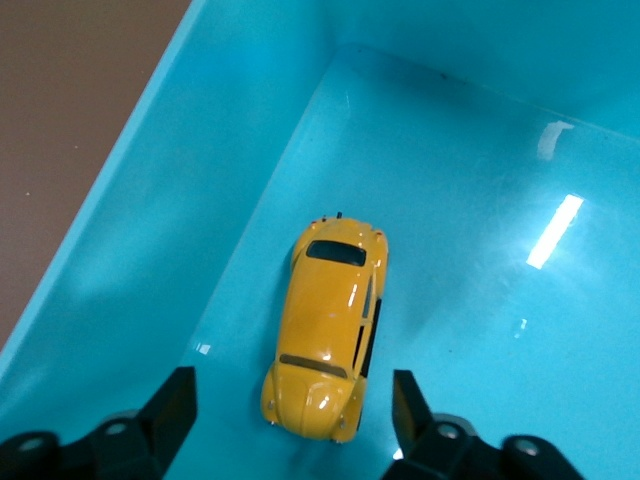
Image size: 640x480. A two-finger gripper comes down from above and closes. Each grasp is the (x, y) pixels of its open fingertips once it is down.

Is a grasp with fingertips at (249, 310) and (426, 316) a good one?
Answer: No

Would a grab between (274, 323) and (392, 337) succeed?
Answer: Yes

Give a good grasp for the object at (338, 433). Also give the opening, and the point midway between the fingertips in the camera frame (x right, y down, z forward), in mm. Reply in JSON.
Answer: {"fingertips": [[270, 309], [400, 336]], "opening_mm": 65, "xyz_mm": [5, 40, 190]}

